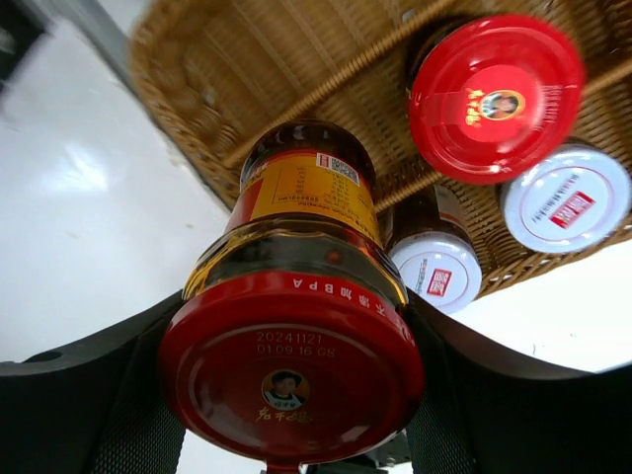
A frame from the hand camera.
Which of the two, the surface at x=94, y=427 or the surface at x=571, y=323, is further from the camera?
The surface at x=571, y=323
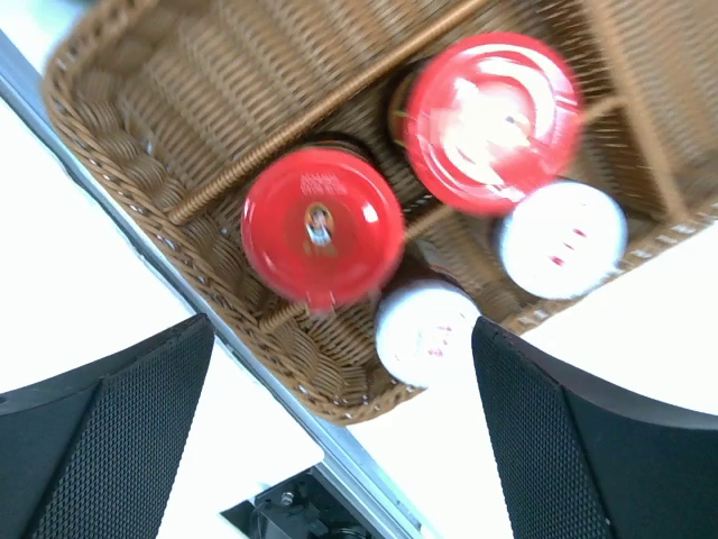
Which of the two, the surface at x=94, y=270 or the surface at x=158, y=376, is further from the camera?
The surface at x=94, y=270
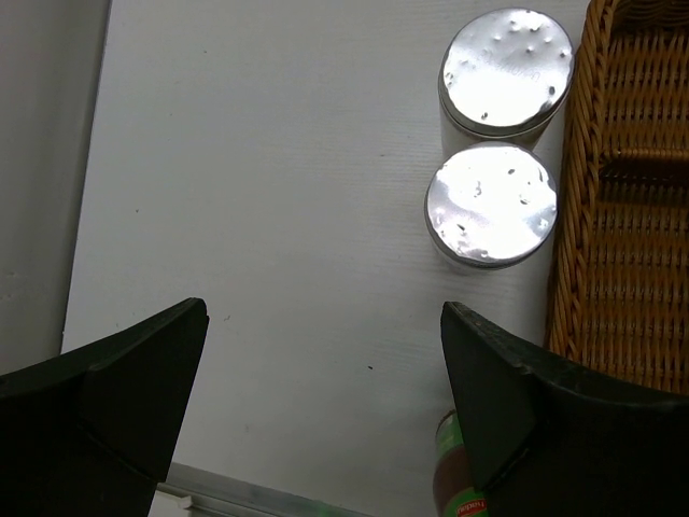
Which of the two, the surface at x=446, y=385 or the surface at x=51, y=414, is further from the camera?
The surface at x=446, y=385
